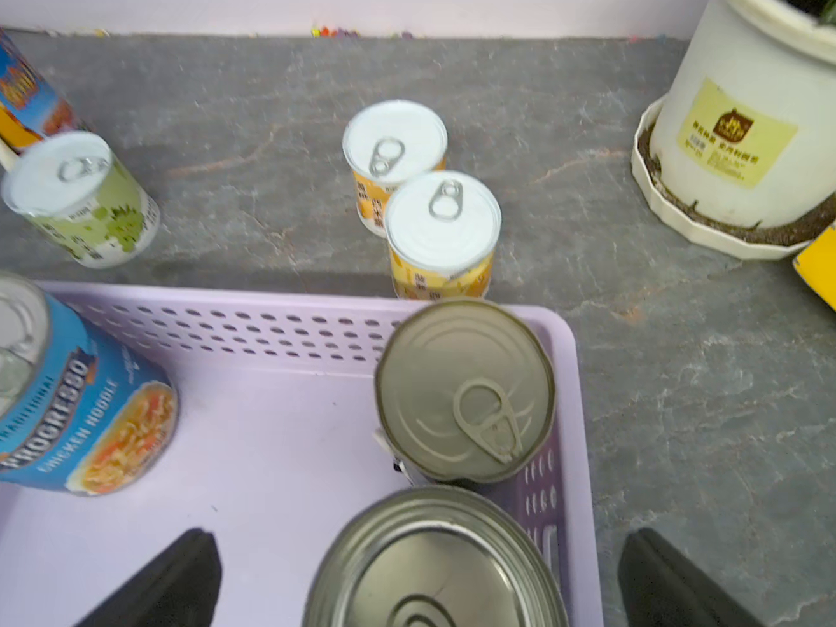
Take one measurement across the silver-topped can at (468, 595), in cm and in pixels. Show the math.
Physical size ≈ 8.3 cm
Endpoints: (308, 595), (560, 595)
Size in pixels = 560 - 308 = 252 px
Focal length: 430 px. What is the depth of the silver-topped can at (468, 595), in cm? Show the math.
Distance = focal length * physical size / size in pixels = 430 * 8.3 / 252 = 14.2 cm
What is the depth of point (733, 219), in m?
0.322
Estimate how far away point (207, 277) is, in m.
0.337
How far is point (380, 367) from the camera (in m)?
0.182
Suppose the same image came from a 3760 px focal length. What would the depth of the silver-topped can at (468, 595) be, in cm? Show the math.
Distance = focal length * physical size / size in pixels = 3760 * 8.3 / 252 = 123.8 cm
